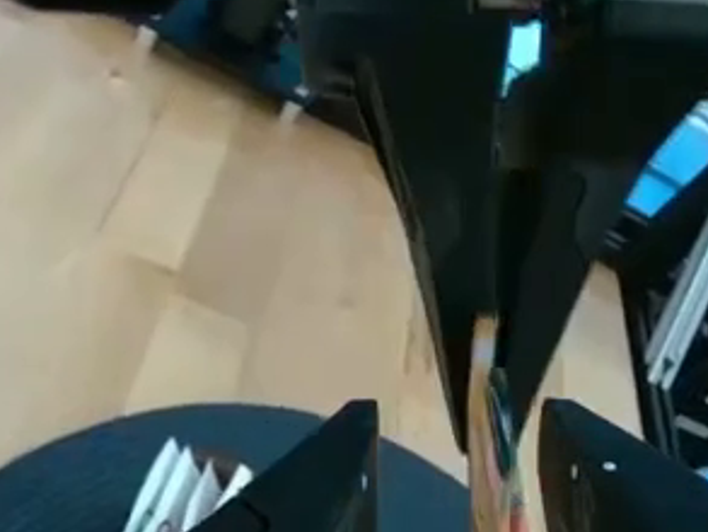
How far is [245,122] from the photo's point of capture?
53.5 cm

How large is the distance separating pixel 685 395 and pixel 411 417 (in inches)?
15.95

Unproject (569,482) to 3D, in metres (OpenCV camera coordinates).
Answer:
(0.025, 0.025, 0.090)

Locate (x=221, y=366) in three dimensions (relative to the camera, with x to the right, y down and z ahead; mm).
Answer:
(-68, 52, 401)

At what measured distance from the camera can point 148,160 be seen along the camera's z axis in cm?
46.8

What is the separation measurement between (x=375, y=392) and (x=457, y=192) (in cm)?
32.2

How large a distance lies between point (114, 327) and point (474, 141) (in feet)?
0.978

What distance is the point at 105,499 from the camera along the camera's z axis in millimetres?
327

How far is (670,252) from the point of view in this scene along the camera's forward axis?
61.4cm

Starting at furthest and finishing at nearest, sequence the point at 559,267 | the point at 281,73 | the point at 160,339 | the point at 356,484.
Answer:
the point at 281,73 → the point at 160,339 → the point at 559,267 → the point at 356,484

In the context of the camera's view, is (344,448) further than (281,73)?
No

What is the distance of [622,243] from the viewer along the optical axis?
2.104 feet

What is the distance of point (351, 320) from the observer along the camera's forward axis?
46.7 cm

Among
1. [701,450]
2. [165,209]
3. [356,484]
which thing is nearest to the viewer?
[356,484]

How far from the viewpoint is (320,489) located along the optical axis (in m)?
0.074

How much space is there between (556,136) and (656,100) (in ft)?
0.053

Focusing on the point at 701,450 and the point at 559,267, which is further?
the point at 701,450

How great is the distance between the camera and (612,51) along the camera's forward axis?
119 mm

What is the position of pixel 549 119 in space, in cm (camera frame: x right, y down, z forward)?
(3.3, -2.4, 13.2)

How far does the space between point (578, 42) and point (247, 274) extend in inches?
13.41

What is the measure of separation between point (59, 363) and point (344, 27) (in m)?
0.288

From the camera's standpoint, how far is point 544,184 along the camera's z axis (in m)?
0.132

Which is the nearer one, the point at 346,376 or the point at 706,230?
the point at 346,376
